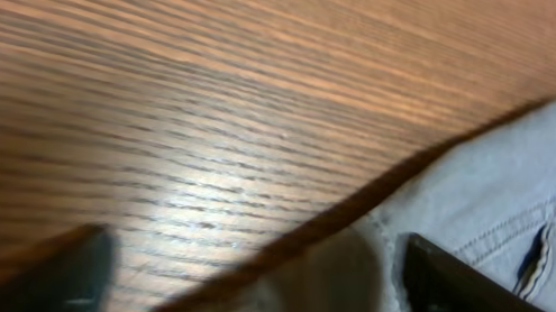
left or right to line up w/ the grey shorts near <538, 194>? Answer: right
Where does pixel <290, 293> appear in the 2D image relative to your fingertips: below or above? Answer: below
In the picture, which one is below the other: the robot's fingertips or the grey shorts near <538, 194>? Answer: the robot's fingertips
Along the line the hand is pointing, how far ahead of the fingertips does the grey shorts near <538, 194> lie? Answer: 2.5 in
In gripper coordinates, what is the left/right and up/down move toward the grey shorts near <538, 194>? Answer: 5.1 in right, then 1.3 in down
